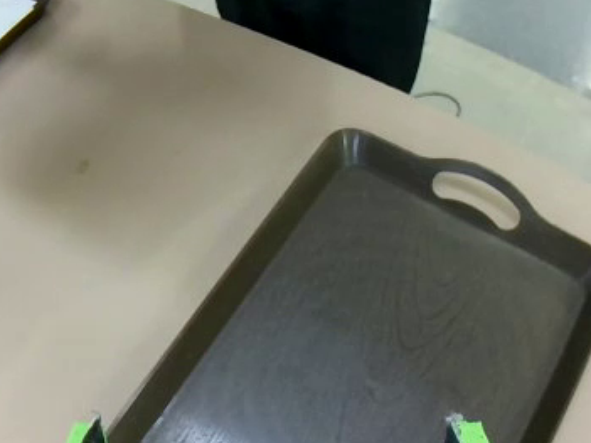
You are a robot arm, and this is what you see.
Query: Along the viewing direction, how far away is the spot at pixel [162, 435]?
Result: About 44.9 centimeters from the camera.
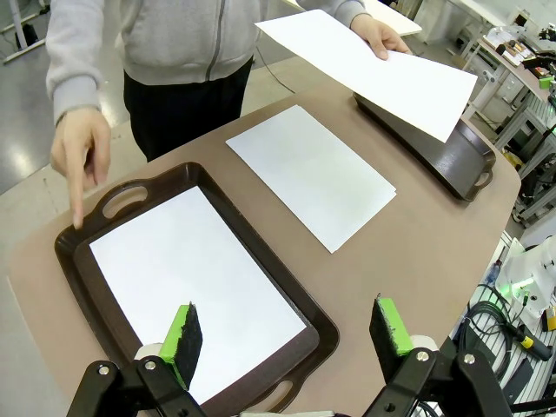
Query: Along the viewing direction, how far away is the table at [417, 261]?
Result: About 54.4 centimeters from the camera.
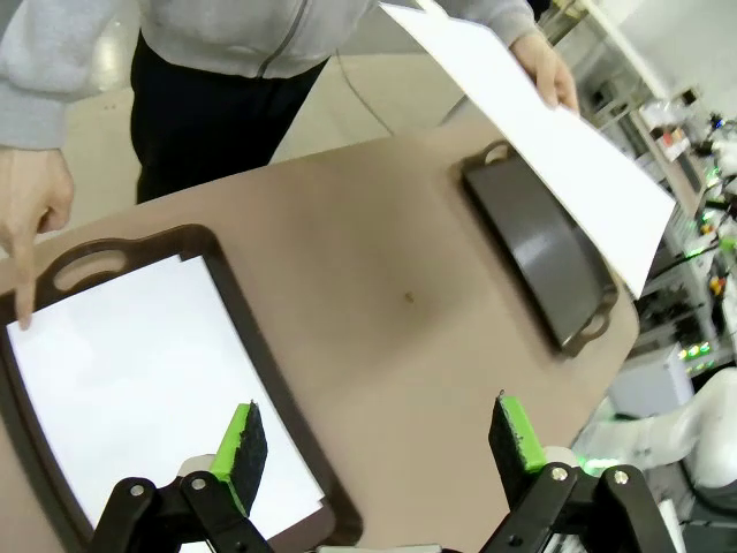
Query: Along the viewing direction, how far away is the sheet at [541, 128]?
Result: About 34.4 centimeters from the camera.
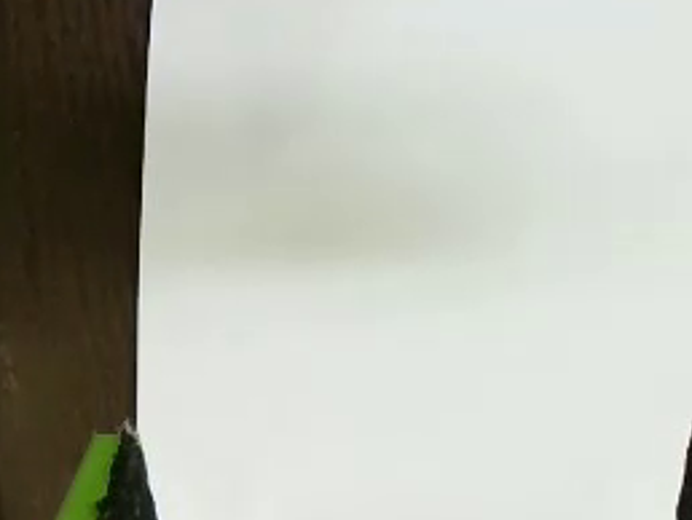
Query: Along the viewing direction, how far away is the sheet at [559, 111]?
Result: About 20.4 centimeters from the camera.
